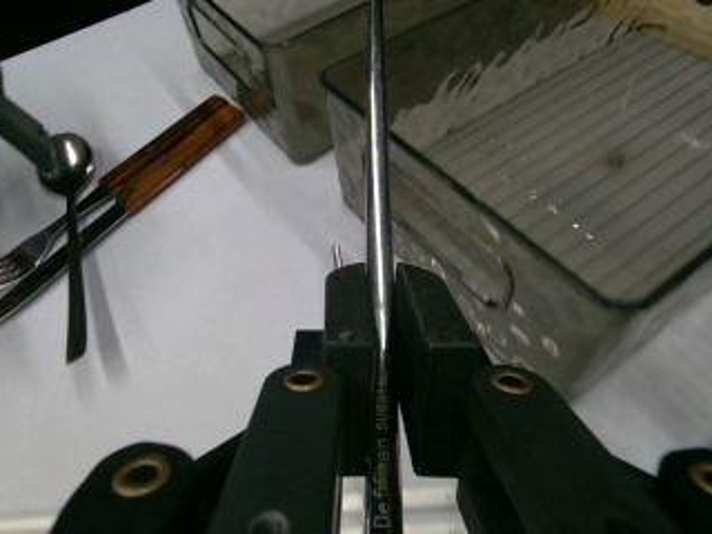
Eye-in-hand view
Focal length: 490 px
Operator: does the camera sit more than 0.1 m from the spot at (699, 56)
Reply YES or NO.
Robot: YES.
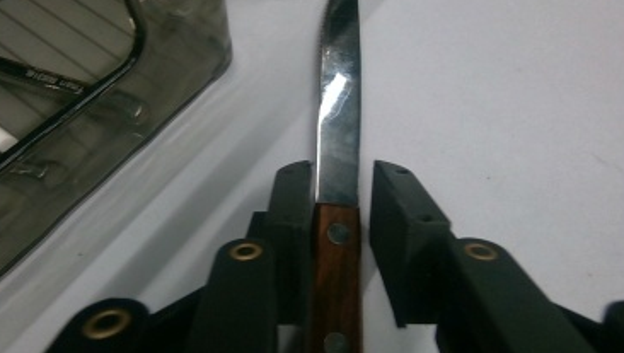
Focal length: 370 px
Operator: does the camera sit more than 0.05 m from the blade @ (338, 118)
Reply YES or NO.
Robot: YES.
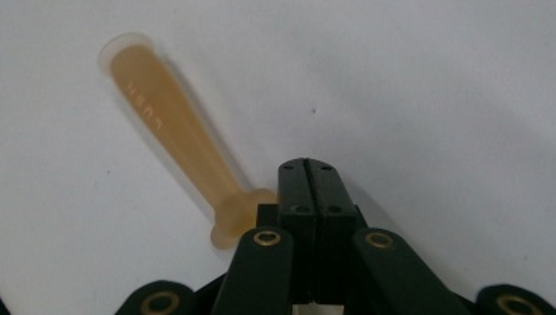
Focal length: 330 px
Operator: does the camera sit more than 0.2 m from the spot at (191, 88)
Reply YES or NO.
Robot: NO.
